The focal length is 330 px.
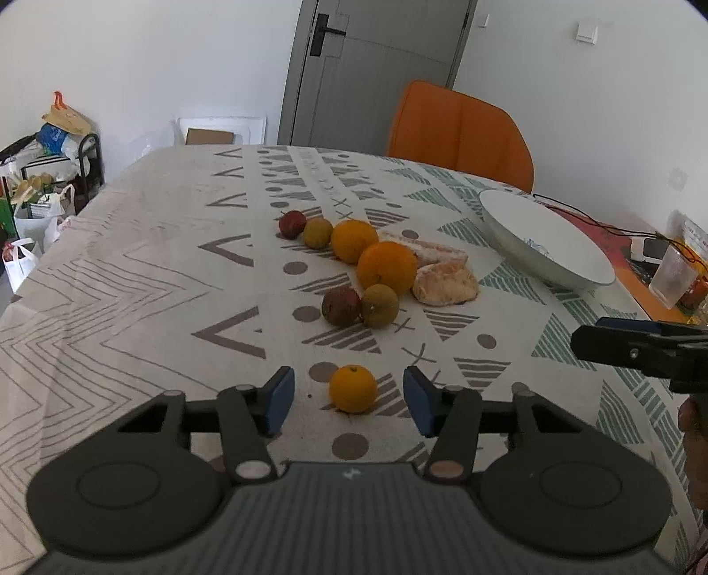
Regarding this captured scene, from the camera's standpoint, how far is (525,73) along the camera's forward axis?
3.317 feet

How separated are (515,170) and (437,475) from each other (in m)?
0.96

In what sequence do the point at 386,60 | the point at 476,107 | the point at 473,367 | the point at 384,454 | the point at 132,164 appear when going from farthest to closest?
the point at 386,60
the point at 476,107
the point at 132,164
the point at 473,367
the point at 384,454

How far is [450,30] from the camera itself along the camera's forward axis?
50.42 inches

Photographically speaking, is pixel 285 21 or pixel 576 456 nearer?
pixel 576 456

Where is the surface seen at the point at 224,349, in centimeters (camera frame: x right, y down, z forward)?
(-7.3, 3.1, 17.9)

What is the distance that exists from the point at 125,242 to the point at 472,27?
1.93 metres

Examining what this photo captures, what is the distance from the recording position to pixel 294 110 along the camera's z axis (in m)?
1.45

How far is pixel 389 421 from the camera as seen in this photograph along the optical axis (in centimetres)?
16.7

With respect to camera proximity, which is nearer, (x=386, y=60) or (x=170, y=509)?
(x=170, y=509)

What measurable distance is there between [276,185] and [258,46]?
54.84 inches

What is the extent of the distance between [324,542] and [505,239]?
33.9 centimetres

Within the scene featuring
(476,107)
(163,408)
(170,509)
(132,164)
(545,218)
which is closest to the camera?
(170,509)

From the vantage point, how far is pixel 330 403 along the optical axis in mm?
168

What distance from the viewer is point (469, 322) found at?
243 mm

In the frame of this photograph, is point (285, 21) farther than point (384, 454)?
Yes

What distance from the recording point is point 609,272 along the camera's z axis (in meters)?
0.32

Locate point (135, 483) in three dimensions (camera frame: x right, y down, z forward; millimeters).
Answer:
(-43, 37, 47)

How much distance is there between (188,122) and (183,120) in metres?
0.03

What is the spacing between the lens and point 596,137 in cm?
77.5

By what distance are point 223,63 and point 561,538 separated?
176.0cm

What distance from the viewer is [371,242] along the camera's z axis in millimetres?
259

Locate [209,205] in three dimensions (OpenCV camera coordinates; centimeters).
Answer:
(-13.9, -8.8, 29.4)
